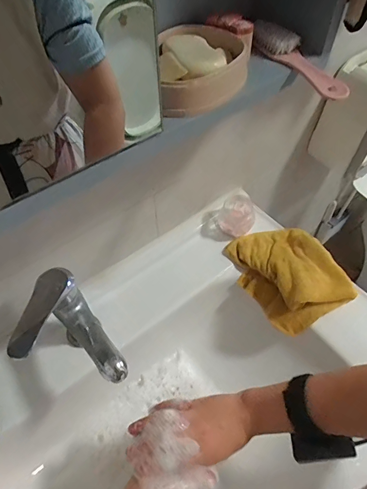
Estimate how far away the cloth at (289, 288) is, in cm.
60.9
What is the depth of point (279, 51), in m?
0.37
